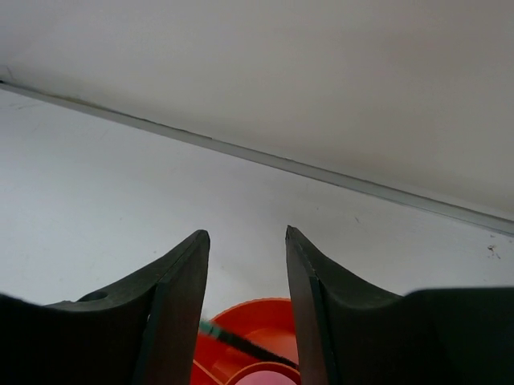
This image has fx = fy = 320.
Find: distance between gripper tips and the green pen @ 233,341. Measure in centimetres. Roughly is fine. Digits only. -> 11
